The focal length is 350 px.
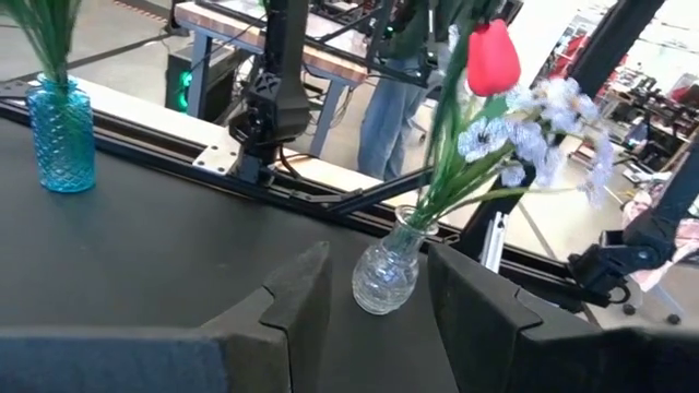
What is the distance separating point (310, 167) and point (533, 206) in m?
2.869

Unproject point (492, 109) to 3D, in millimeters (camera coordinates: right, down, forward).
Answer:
(98, -63, 246)

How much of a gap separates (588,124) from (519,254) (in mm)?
426

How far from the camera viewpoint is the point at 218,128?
2.134 feet

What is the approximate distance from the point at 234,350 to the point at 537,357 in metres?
0.046

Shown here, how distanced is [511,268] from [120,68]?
3024 millimetres

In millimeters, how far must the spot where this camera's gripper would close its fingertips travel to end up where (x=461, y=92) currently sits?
191

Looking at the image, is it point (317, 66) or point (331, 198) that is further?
point (317, 66)

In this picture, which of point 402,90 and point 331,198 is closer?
point 331,198

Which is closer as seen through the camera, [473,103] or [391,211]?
[473,103]

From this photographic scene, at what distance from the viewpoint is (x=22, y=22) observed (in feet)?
1.032

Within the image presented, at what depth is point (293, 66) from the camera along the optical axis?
45.2 centimetres

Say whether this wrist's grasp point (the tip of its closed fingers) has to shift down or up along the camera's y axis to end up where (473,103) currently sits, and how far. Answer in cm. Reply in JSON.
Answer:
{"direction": "up", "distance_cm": 8.9}

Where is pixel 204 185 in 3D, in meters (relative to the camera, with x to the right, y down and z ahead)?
(-0.212, -0.021, 0.508)

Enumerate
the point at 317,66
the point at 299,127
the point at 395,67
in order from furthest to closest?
the point at 395,67 → the point at 317,66 → the point at 299,127

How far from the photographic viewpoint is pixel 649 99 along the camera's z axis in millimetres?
4428

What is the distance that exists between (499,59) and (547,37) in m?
5.163

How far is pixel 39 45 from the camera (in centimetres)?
33.3

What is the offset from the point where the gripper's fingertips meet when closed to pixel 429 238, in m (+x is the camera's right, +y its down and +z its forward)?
(0.114, 0.043, 0.456)

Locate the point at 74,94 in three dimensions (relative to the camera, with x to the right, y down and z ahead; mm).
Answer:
(-304, -115, 384)

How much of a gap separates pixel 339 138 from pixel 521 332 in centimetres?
282.4

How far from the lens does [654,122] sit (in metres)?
4.395

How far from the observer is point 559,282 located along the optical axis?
595mm

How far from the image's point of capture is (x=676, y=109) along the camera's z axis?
4235 millimetres

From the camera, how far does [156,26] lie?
11.577 ft

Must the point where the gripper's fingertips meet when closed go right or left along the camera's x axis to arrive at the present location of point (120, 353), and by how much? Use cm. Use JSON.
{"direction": "left", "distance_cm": 3.2}

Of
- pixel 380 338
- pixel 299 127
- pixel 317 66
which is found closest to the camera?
pixel 380 338
